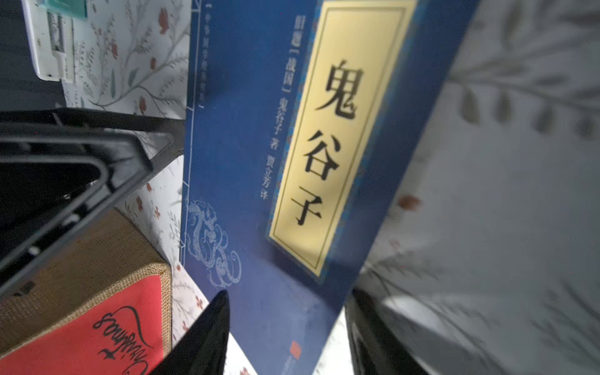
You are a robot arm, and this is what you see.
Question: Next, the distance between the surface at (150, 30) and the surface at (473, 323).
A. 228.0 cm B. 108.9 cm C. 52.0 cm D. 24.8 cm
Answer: D. 24.8 cm

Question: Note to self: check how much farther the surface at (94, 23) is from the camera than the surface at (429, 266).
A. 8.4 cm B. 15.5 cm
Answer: B. 15.5 cm

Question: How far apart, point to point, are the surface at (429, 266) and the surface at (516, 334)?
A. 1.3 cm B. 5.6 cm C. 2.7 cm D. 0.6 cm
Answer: C. 2.7 cm

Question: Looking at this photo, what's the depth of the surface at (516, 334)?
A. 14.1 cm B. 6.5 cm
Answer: B. 6.5 cm

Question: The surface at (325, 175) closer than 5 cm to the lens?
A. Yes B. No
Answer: B. No

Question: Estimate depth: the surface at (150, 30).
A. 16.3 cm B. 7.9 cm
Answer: A. 16.3 cm

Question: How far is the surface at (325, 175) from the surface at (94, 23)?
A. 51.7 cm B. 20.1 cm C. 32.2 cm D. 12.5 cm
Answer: C. 32.2 cm

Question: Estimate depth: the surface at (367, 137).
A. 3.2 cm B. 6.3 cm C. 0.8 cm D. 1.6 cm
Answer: B. 6.3 cm

